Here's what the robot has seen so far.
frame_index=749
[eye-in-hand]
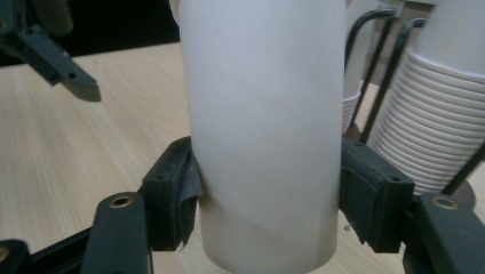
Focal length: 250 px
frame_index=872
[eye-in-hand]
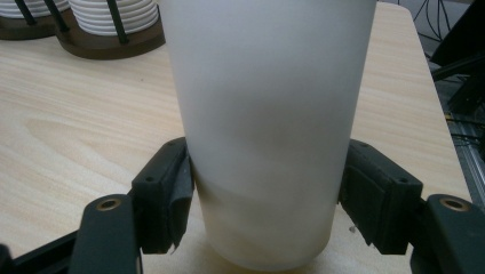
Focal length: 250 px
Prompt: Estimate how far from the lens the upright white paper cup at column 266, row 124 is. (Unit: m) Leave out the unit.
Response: 0.060

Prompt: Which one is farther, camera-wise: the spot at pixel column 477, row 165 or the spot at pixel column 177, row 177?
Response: spot at pixel column 477, row 165

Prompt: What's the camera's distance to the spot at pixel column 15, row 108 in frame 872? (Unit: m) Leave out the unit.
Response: 0.173

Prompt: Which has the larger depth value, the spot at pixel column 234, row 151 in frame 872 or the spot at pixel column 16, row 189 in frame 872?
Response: spot at pixel column 16, row 189 in frame 872

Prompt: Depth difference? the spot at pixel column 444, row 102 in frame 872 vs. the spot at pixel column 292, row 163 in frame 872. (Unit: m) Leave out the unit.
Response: 1.043

